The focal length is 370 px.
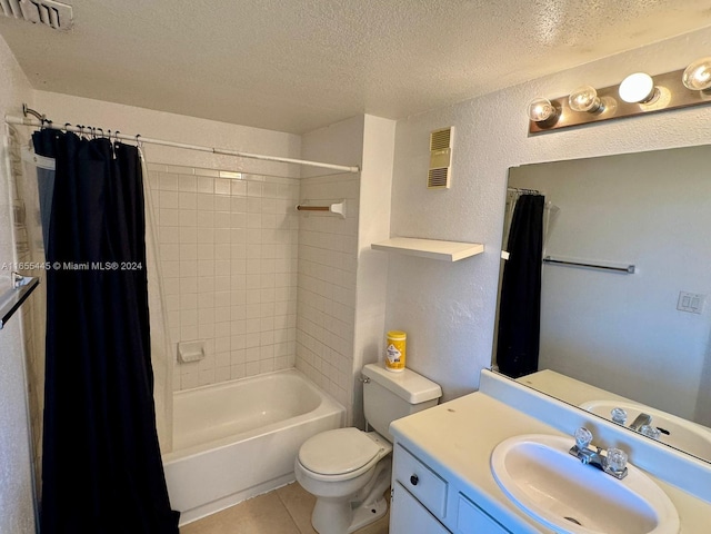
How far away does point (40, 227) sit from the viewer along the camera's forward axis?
1.37 meters

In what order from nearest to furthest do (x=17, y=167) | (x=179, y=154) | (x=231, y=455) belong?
(x=17, y=167) → (x=231, y=455) → (x=179, y=154)

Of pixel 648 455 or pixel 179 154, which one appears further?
pixel 179 154

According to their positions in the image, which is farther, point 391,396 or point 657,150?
point 391,396

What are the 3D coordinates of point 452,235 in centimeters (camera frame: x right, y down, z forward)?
(49, -16, 184)

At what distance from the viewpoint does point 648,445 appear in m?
1.16

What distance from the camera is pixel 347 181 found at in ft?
7.32

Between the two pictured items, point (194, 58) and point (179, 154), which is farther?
point (179, 154)

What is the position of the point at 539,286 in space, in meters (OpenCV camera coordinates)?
(0.77, 0.08, 1.53)

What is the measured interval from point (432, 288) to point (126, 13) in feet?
5.40

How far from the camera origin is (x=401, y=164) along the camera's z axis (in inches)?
84.4

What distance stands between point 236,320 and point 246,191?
3.02ft

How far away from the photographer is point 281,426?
208 cm

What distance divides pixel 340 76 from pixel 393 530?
1.83m

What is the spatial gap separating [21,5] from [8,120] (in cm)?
36

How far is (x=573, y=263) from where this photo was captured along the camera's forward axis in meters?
1.40

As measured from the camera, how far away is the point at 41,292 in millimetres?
1568

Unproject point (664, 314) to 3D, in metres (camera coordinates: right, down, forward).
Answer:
(0.99, 0.15, 1.17)

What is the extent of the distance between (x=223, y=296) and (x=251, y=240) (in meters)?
0.44

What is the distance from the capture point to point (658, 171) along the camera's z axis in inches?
46.1

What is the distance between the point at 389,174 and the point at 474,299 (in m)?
0.93

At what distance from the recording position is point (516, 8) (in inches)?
39.2

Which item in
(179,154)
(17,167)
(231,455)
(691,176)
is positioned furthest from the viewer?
(179,154)
